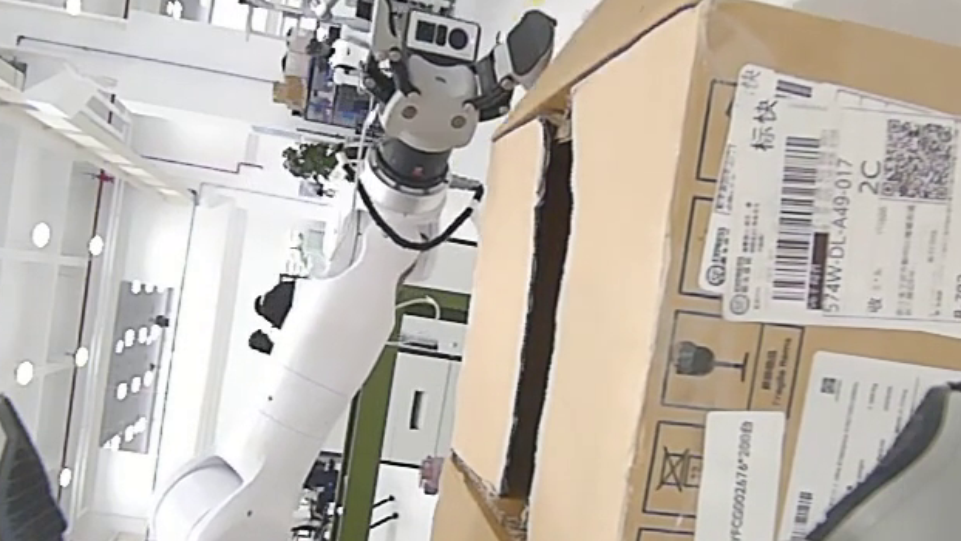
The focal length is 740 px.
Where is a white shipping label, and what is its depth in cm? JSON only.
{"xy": [855, 210], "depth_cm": 25.6}
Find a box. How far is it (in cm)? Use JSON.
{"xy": [751, 227], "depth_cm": 25.1}
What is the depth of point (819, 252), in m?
0.254
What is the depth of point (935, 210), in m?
0.258
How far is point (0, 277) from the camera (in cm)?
645.7
